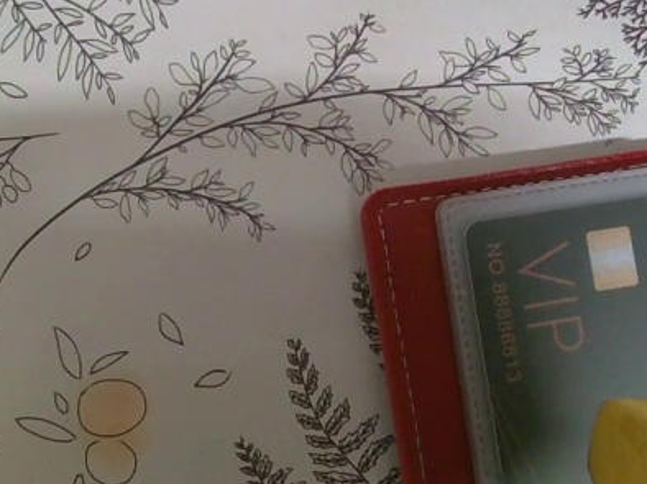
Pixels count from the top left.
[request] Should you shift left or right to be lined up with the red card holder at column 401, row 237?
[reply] For the red card holder at column 401, row 237, it's right.
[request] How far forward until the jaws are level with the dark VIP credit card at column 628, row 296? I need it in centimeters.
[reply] Around 2.8 centimeters forward.
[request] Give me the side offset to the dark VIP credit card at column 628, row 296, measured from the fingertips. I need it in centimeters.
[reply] About 6.4 centimeters right, I think.
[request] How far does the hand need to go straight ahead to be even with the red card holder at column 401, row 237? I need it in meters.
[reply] 0.033 meters forward.
